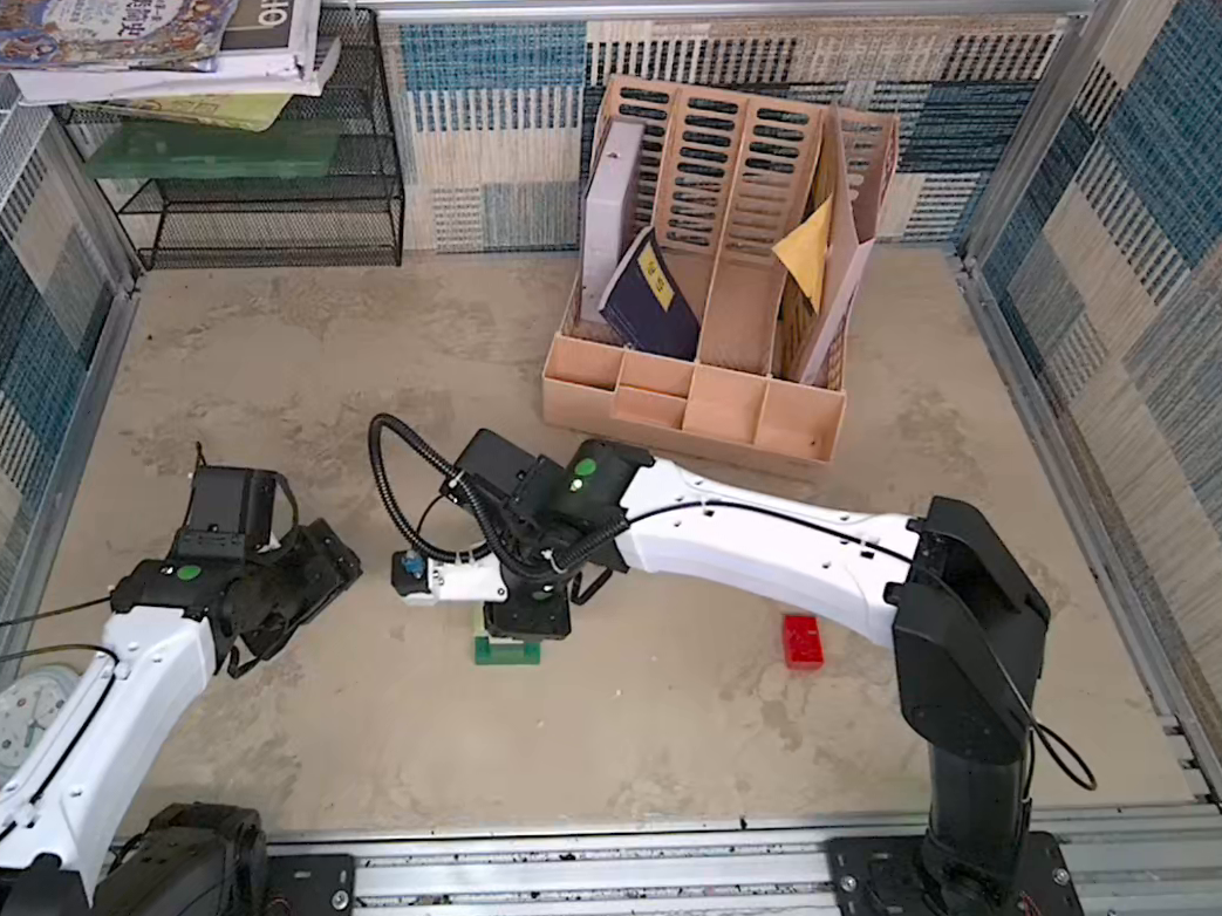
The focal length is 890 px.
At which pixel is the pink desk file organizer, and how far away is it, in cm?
(728, 241), 118.0 cm
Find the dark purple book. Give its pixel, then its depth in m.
(646, 302), 1.043 m
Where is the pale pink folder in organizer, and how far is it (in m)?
(823, 364), 0.952 m
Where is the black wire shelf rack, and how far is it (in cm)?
(318, 176), 95.2 cm
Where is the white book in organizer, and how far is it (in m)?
(611, 196), 0.992 m
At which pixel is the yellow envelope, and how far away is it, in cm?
(804, 253), 88.0 cm
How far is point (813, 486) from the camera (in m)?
1.009
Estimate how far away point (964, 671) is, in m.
0.456
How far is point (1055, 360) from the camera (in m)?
1.106
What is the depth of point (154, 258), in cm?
113.1
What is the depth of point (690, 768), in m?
0.818
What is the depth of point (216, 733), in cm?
84.4
